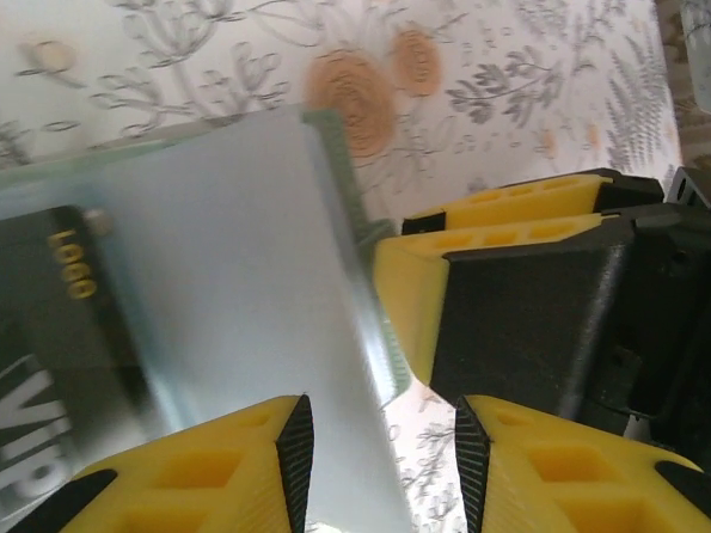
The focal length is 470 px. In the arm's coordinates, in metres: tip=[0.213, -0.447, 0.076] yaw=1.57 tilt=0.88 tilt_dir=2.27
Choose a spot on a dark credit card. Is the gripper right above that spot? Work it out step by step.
Dark credit card: at (43, 354)
Where the gripper would land: (268, 381)
Error right in the picture ~ -0.052 m
Error up in the picture ~ 0.013 m
Picture right, in the arm's axes = (cos(yaw), sin(yaw)) = (cos(1.57), sin(1.57)) = (0.001, 1.000)
Picture up, in the arm's axes = (-sin(yaw), cos(yaw)) = (-1.000, 0.001)
Move = error right * picture right + error up * picture up = -0.052 * (0.001, 1.000) + 0.013 * (-1.000, 0.001) = (-0.013, -0.052) m
Target = tip + move = (0.213, -0.447) + (-0.013, -0.052) = (0.200, -0.499) m
Distance to move = sqrt((-0.013)**2 + (-0.052)**2) = 0.054 m
Lined up (within 0.02 m)? 0.054 >= 0.02, so no
